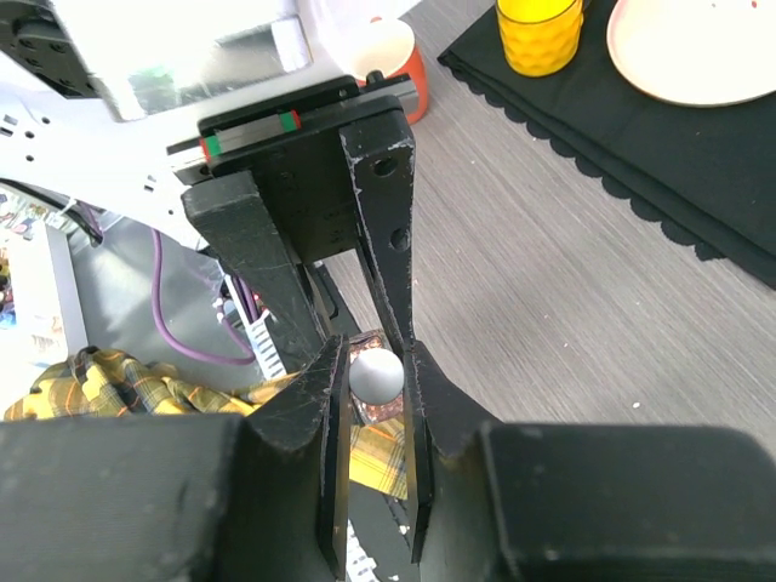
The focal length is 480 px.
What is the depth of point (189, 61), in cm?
8.7
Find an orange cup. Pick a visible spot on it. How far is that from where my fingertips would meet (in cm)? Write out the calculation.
Where the fingertips would meet: pixel (380, 347), depth ≈ 14.9 cm
Orange cup: pixel (386, 49), depth ≈ 53.4 cm
Ahead = object depth − fingertip depth = 53.4 − 14.9 = 38.5 cm
Right of the fingertips ≈ -0.1 cm
Down from the fingertips ≈ -29.1 cm
Total distance = √(ahead² + right² + down²) = √(38.5² + (-0.1)² + (-29.1)²) = 48.3 cm
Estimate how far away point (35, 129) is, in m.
0.37
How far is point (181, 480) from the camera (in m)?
0.03
